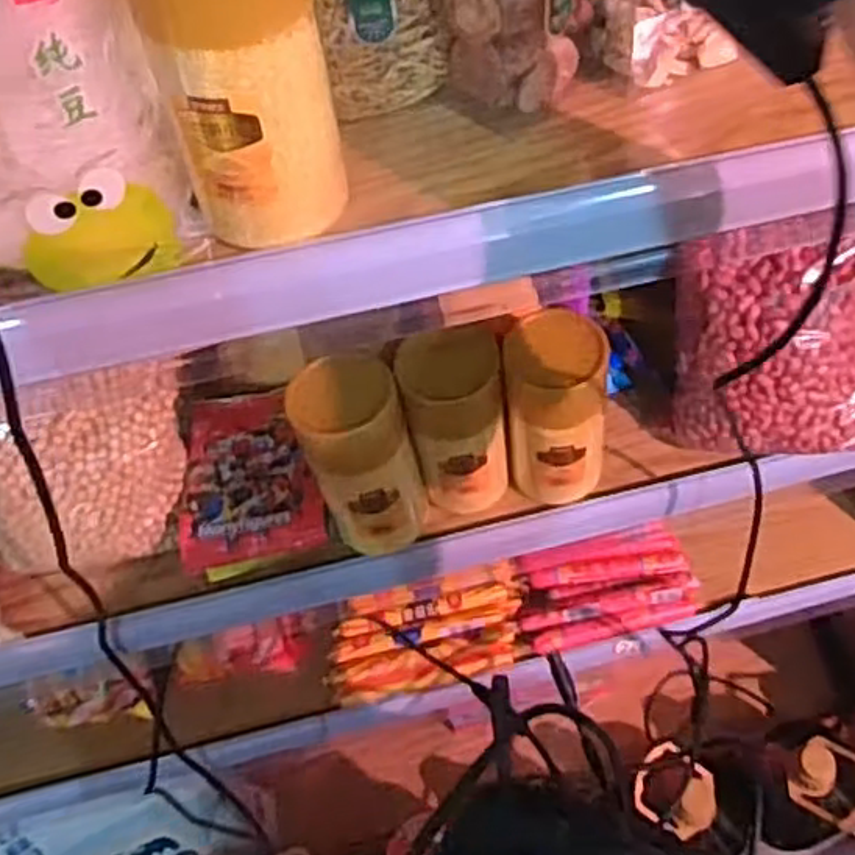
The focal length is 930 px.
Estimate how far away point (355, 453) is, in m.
0.550
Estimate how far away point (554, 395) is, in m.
0.575
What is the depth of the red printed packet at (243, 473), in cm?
63.4
